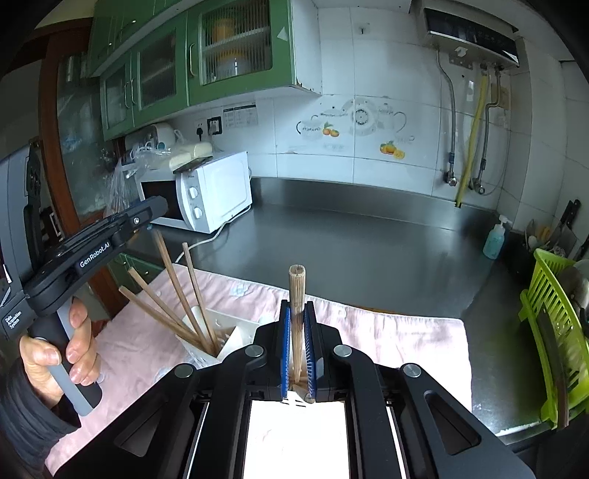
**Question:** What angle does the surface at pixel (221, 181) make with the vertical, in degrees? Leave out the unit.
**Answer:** 0

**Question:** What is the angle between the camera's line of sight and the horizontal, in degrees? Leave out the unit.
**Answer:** 30

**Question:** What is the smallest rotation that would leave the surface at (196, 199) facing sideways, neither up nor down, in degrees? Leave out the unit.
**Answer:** 1

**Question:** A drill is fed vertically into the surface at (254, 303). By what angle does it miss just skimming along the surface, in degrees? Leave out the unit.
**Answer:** 88

